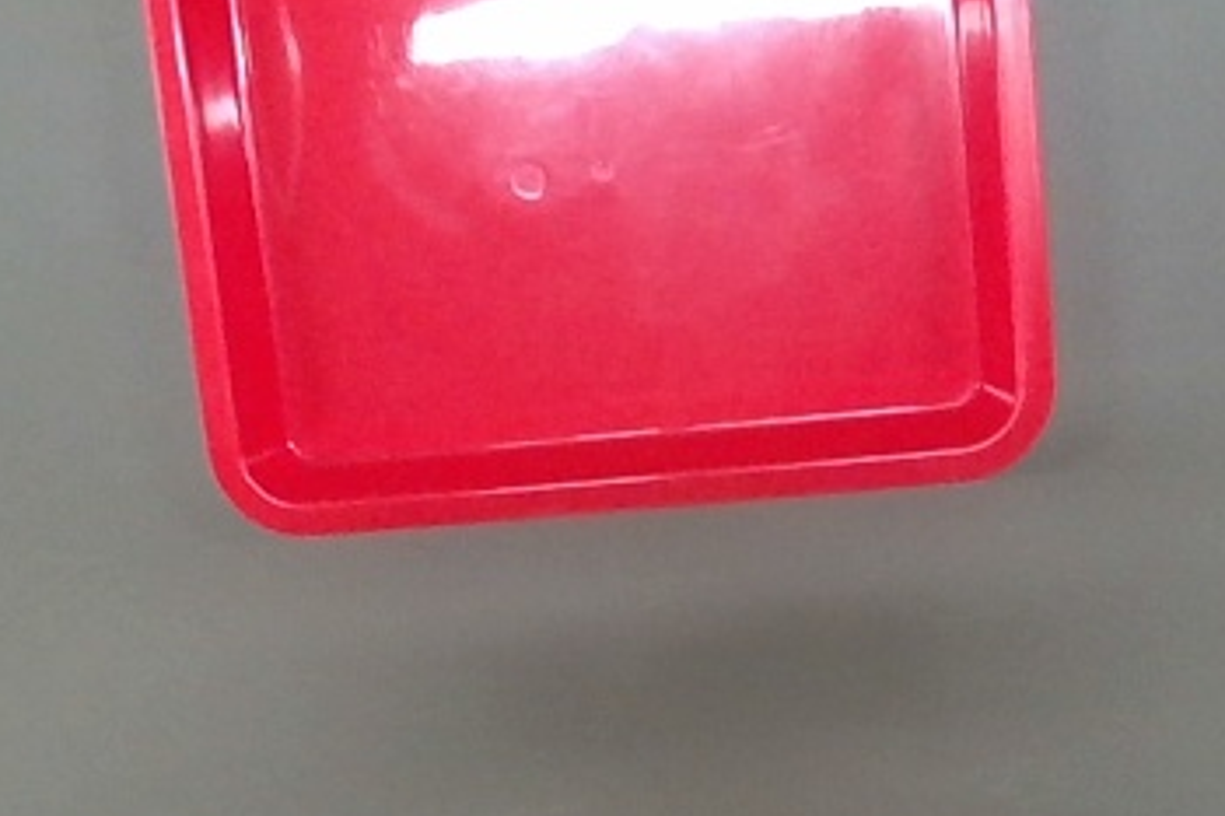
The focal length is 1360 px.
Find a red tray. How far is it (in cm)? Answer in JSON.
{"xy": [607, 152], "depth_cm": 54.0}
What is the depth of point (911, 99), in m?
0.530
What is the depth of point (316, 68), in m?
0.542
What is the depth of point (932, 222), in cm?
53.6
